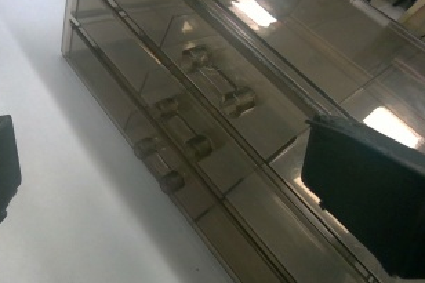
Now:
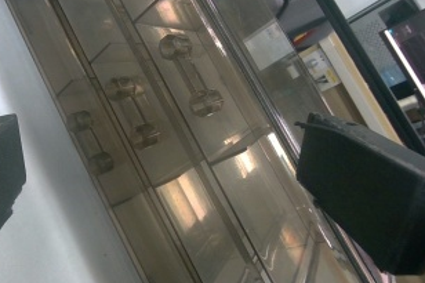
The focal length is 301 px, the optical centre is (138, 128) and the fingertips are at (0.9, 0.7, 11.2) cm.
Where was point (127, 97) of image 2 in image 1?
[174, 116]
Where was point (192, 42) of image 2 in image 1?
[210, 47]
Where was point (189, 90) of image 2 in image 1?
[217, 95]
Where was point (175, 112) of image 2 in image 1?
[218, 118]
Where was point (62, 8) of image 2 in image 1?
[106, 54]
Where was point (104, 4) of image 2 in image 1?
[134, 39]
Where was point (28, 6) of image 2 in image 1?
[85, 62]
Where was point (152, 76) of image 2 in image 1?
[193, 92]
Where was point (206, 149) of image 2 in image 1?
[258, 148]
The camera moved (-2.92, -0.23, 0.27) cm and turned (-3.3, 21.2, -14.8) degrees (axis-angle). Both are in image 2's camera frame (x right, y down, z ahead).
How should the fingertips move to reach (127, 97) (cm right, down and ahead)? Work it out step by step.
In image 1: (174, 116)
Lens distortion: small
Without the rotation = (174, 116) rotated by (3.3, -21.2, 14.8) degrees = (66, 93)
Parallax in x = 66 - 127 = -61 px
Pixels from centre = 66 - 138 = -72 px
Depth = (focal length × move right - pixels from centre × move ahead) / parallax = (301 × (-2.92) - (-72) × 0.27) / (-61) = (-878.92 - (-19.44)) / (-61) = -859.48 / (-61) = 14.1 cm
Right of the camera = (x - centre x) × depth / focal length = (127 - 138) × 14.1 / 301 = -0.5 cm
Down from the camera = (y - centre y) × depth / focal length = (97 - 128) × 14.1 / 301 = -1.5 cm
From the fingertips = (right, down, depth) - fingertips = (-0.5, -1.5, 14.1) - (0.9, 0.7, 11.2) = (-1.4, -2.2, 2.9) cm
Would closing now pinch that exact spot? no
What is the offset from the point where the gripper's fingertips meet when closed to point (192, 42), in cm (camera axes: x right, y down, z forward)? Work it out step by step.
In image 1: (210, 47)
Lens distortion: small
Without the rotation = (210, 47) rotated by (3.3, -21.2, 14.8) degrees = (119, 38)
Parallax in x = 119 - 192 = -73 px
Pixels from centre = 119 - 138 = -19 px
Depth = (focal length × move right - pixels from centre × move ahead) / parallax = (301 × (-2.92) - (-19) × 0.27) / (-73) = (-878.92 - (-5.13)) / (-73) = -873.79 / (-73) = 12.0 cm
Right of the camera = (x - centre x) × depth / focal length = (192 - 138) × 12.0 / 301 = 2.2 cm
Down from the camera = (y - centre y) × depth / focal length = (42 - 128) × 12.0 / 301 = -3.4 cm
From the fingertips = (right, down, depth) - fingertips = (2.2, -3.4, 12.0) - (0.9, 0.7, 11.2) = (1.3, -4.1, 0.8) cm
Would closing now pinch that exact spot? no
